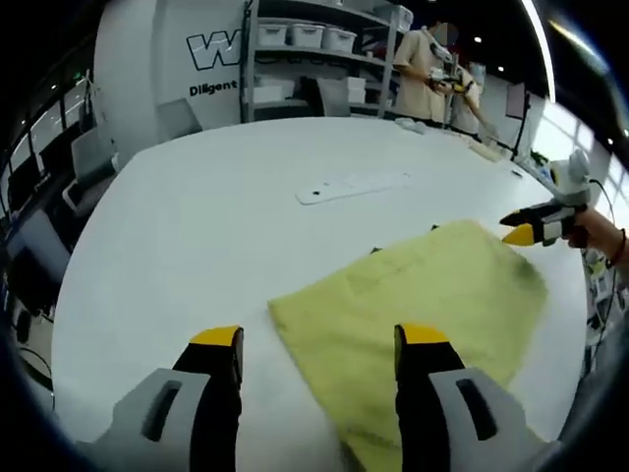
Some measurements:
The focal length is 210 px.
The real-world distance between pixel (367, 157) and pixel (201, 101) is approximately 2204 mm.
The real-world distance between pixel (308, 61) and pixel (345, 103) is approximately 1004 mm.
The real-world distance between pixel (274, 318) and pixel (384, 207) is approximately 231 mm.
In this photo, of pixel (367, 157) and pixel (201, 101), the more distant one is pixel (201, 101).
